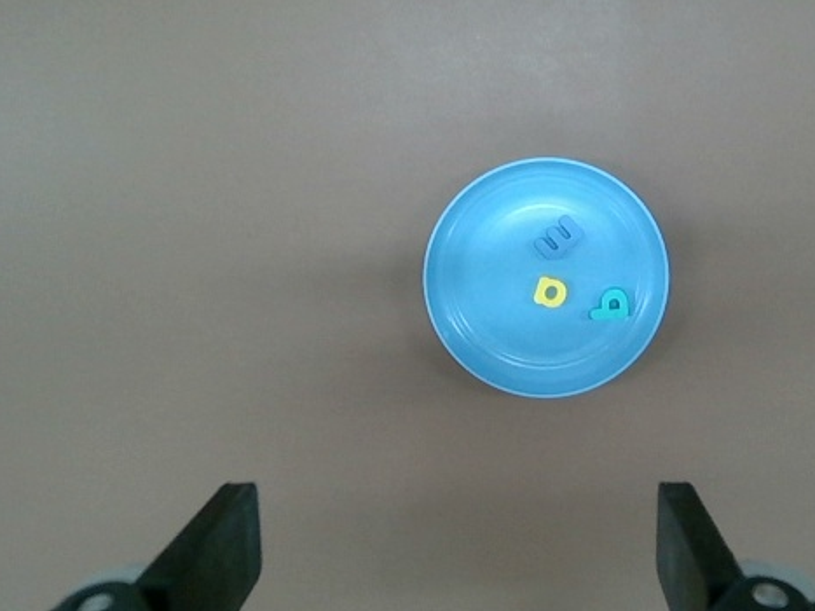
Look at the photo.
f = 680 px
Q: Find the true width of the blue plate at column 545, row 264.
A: Around 197 mm, I'd say.
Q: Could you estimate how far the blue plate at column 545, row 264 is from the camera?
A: Around 562 mm.
